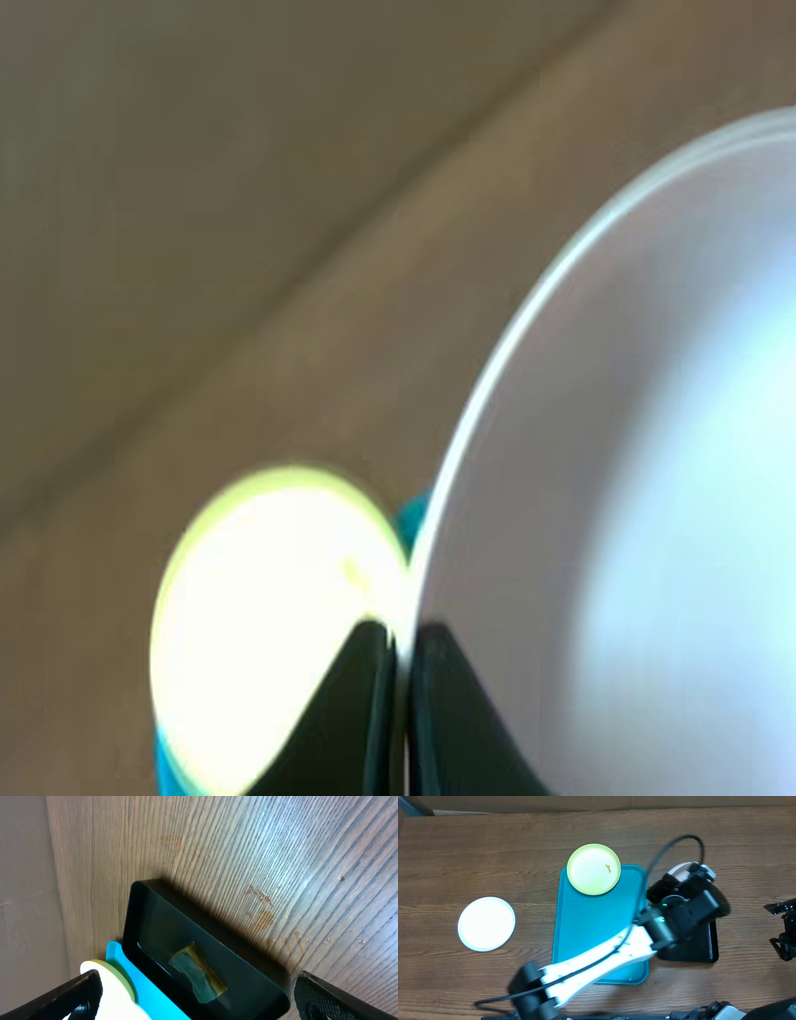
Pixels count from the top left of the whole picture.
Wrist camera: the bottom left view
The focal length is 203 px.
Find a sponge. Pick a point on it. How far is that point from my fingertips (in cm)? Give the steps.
Where the fingertips would meet: pixel (196, 981), depth ~ 9.5 cm
Sponge: pixel (196, 972), depth ~ 32.1 cm
Forward = object depth - fingertip depth = 32.1 - 9.5 = 22.6 cm
Right of the fingertips ~ -0.1 cm
Down from the fingertips ~ 6.9 cm
Distance = sqrt(forward**2 + right**2 + down**2) = sqrt(22.6**2 + (-0.1)**2 + 6.9**2) = 23.6 cm
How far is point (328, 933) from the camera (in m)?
0.22
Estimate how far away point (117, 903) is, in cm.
42.9
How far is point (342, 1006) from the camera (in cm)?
6.4
